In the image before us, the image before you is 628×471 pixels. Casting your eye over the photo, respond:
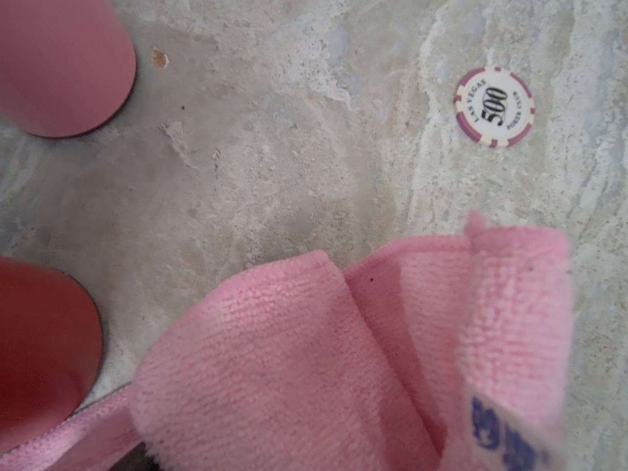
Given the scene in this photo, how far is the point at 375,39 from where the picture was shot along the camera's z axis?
0.183 metres

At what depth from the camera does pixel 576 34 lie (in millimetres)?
187

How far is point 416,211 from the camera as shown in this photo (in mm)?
161

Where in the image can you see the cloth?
(280, 379)

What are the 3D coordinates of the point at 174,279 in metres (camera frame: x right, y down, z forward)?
(-0.061, 0.019, 0.150)

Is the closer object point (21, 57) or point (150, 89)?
point (21, 57)

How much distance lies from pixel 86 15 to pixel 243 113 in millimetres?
65

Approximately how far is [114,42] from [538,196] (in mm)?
207

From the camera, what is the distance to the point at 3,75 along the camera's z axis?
0.413 ft

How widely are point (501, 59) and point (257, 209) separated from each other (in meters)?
0.151

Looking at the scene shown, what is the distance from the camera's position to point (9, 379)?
0.317ft

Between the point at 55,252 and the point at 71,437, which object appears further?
the point at 55,252

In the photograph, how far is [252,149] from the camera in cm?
16.6

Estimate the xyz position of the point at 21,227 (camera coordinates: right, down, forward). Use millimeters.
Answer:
(-129, -3, 154)

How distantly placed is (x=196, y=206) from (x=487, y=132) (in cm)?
14.8

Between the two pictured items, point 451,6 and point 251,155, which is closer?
point 251,155

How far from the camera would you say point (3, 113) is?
14.7 cm

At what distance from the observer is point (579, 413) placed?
0.457 ft
